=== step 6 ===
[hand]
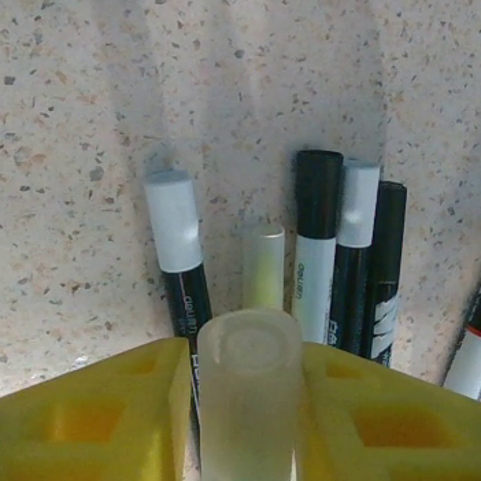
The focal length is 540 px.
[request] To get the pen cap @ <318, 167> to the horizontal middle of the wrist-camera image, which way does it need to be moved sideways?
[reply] left
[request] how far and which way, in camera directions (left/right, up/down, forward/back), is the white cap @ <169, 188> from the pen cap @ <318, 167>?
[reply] 51 millimeters left; 7 millimeters down; 23 millimeters back
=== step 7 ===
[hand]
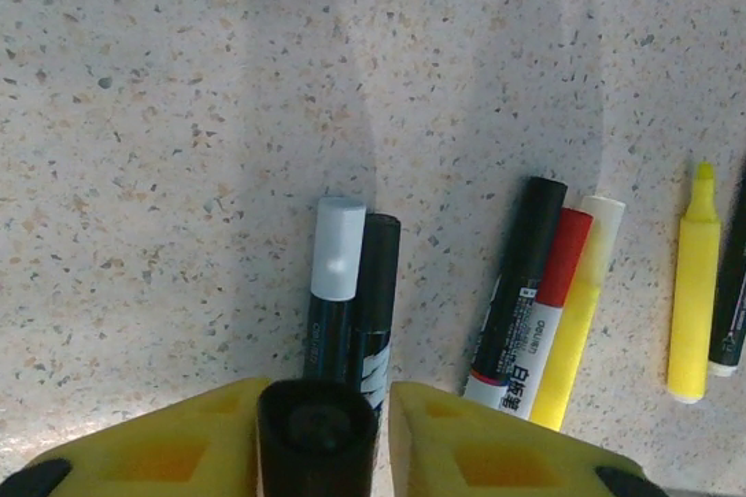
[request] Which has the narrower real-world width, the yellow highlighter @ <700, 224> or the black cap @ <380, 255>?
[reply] the black cap
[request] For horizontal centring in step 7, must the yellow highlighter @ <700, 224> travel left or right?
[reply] left
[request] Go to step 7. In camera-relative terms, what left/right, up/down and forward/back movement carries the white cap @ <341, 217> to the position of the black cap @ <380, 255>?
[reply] 13 millimeters right; 13 millimeters down; 9 millimeters forward
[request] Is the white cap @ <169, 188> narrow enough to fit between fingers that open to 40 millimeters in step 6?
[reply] yes
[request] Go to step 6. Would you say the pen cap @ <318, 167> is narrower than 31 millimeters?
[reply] yes
